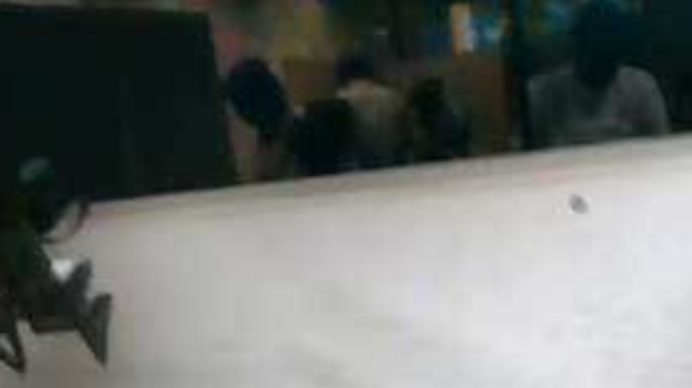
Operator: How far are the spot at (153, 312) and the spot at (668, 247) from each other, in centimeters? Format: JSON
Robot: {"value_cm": 74.1}
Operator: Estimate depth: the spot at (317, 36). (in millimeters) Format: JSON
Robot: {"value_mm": 1063}
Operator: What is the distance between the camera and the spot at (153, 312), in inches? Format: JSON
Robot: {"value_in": 48.2}
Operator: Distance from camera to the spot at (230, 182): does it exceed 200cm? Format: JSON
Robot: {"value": false}
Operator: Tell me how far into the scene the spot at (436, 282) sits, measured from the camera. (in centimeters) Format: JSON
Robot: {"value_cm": 101.5}
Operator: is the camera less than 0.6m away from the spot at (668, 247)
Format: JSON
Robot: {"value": false}
